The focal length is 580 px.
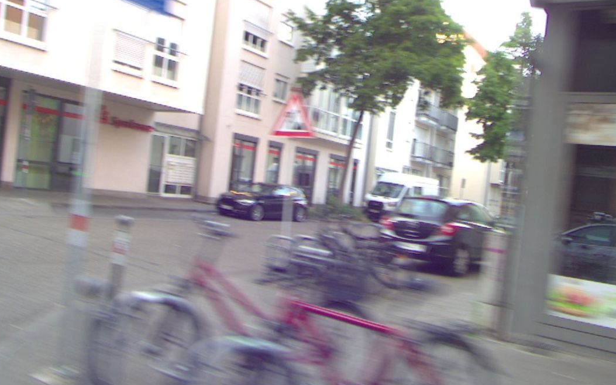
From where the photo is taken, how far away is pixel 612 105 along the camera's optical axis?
18.7ft

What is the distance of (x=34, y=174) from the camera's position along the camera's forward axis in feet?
60.7

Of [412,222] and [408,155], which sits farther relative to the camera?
[408,155]

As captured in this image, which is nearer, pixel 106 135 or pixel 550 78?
pixel 550 78

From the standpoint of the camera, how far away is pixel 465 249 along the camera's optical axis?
36.0ft

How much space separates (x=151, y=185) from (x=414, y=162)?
2166 cm

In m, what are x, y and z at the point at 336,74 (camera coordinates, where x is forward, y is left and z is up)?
(25.07, -1.20, 4.93)

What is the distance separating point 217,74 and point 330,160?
9.99m

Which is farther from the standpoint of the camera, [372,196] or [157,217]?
[372,196]

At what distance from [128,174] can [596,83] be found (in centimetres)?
1815

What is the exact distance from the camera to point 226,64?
24.3 meters

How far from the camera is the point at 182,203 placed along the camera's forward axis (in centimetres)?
2340

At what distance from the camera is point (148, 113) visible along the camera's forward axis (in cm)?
2171

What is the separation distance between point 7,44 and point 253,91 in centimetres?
1656

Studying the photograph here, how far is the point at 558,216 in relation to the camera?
5.90m

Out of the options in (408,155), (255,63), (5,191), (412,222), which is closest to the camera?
(412,222)

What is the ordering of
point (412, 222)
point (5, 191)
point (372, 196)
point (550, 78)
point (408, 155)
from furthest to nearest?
point (408, 155) > point (372, 196) > point (5, 191) > point (412, 222) > point (550, 78)

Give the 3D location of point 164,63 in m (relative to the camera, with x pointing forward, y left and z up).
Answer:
(19.08, 4.76, 4.12)

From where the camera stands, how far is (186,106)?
19975mm

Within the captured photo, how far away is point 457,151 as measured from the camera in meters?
55.8

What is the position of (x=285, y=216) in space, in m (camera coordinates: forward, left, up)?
(22.46, 0.89, -0.91)

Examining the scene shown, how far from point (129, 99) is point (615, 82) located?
15.0 metres

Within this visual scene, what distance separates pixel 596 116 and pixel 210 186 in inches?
783
